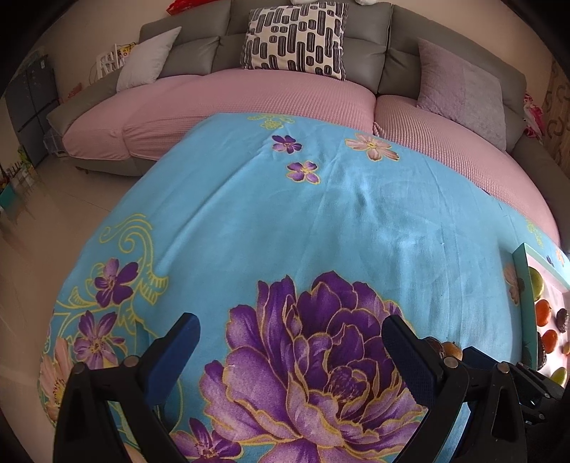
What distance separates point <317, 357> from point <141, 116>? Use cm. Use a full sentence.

The direct distance between point <317, 357> and point <141, 116> works out to 78.2 centimetres.

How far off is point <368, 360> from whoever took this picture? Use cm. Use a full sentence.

From the viewpoint of this photo, point <368, 360> is 14.3 centimetres away.

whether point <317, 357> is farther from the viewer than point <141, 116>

No

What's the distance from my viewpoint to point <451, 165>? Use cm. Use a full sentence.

The distance from the camera to point <451, 165> is 34.6 centimetres.

